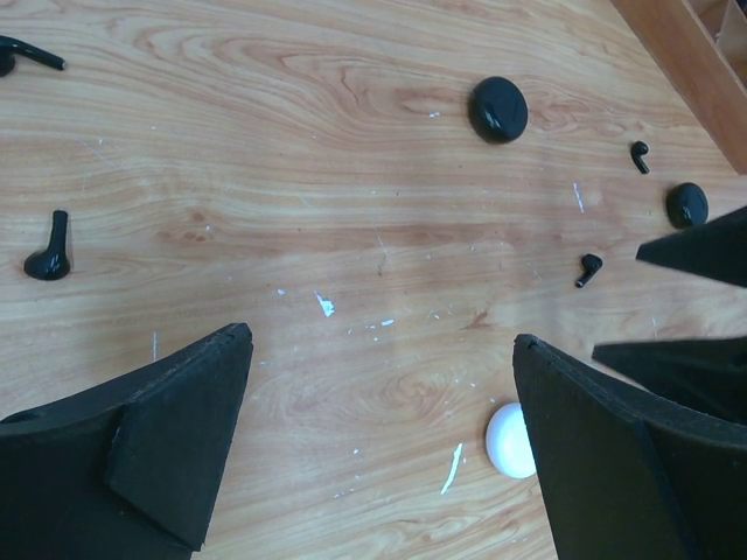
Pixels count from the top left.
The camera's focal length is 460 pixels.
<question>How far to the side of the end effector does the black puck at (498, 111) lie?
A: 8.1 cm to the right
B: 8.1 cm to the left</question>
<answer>A</answer>
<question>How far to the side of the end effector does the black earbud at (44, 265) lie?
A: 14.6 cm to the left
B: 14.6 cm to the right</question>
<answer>A</answer>
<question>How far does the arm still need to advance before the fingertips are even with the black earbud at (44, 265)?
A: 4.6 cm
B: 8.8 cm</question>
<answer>A</answer>
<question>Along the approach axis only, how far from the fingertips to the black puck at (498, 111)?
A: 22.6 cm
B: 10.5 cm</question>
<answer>A</answer>
